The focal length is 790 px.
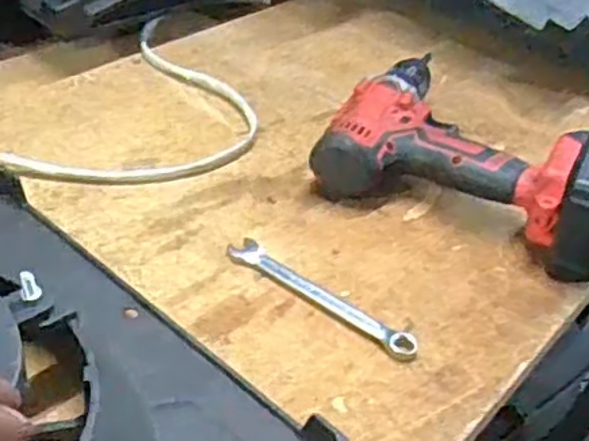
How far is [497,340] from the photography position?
46.5 cm

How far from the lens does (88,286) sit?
43.4cm

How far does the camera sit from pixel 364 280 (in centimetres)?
49.6

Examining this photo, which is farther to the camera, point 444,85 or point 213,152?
point 444,85

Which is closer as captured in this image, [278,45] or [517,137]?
[517,137]

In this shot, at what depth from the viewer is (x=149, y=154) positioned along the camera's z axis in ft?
1.926

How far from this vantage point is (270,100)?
669 mm

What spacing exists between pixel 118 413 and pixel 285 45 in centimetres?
46.9

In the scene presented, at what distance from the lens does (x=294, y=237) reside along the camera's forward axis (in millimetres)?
523

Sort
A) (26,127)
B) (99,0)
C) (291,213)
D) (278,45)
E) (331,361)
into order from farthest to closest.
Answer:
1. (278,45)
2. (99,0)
3. (26,127)
4. (291,213)
5. (331,361)

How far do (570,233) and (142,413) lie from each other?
11.13 inches

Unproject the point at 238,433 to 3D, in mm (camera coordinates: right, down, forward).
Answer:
(-26, 102, 377)

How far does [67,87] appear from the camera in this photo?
25.80 inches

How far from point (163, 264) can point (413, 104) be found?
230mm

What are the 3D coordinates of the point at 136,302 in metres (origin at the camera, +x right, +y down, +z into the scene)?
(-0.088, 0.045, 0.437)

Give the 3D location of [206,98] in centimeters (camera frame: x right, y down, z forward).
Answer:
(-7.4, -10.2, 66.1)

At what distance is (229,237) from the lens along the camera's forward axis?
51.7 cm

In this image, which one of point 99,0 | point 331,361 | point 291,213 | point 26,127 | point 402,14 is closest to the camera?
point 331,361

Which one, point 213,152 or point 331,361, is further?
point 213,152

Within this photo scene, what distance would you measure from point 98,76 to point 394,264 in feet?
1.058

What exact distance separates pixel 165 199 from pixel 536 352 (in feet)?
0.851

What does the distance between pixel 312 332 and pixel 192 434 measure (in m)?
0.106

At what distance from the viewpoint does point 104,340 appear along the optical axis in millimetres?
409
